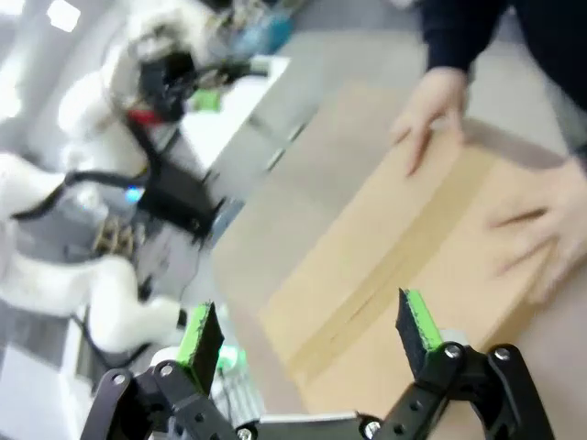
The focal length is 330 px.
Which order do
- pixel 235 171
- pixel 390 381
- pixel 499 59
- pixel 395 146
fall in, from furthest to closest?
pixel 235 171
pixel 499 59
pixel 395 146
pixel 390 381

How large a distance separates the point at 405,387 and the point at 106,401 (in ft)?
0.893

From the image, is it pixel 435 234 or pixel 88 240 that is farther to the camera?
pixel 88 240

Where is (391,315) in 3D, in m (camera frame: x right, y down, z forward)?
(0.099, 0.090, 0.324)

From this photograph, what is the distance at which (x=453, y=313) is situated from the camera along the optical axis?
0.277m

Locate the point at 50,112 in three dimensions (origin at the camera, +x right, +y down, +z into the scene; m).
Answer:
(-3.681, -1.747, 3.920)

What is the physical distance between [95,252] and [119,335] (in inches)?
144.44

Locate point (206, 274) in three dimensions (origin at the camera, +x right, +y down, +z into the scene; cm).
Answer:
(-65.5, 35.3, 245.0)

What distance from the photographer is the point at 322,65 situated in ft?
8.575

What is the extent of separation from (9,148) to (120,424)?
5117mm

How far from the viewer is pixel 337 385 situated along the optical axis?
1.073 ft

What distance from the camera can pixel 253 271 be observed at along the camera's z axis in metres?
0.698

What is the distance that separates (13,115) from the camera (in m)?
2.838

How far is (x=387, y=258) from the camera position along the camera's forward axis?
0.358 m

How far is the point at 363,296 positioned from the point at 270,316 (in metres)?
0.148

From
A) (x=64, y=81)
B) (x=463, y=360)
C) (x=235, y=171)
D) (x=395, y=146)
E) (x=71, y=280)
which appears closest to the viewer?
(x=463, y=360)

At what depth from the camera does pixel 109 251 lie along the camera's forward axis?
367.5cm

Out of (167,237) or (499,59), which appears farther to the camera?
(167,237)

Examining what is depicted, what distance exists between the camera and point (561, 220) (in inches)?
8.69

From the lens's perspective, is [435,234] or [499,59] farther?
[499,59]

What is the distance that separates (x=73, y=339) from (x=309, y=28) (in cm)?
388.3

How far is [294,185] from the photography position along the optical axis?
73.2 centimetres
